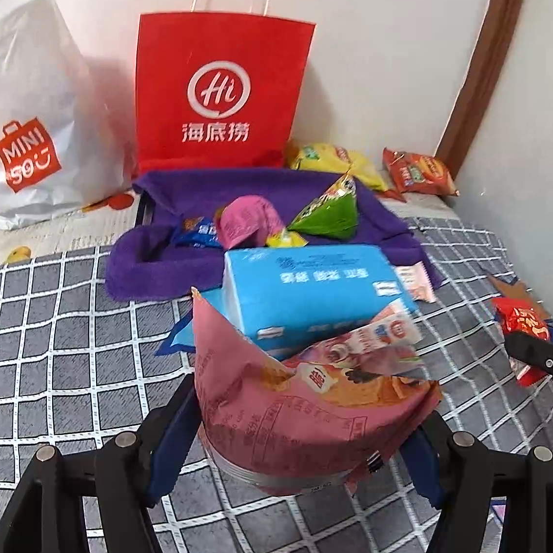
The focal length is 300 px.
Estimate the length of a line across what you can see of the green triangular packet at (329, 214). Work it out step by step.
Actual size ≈ 6.6 cm
Edge pixels: (315, 198), (349, 238)
Size in the image = √((349 - 315)² + (238 - 198)²) = 52 px
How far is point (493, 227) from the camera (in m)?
0.58
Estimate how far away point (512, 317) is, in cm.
16.9
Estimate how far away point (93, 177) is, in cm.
32.1
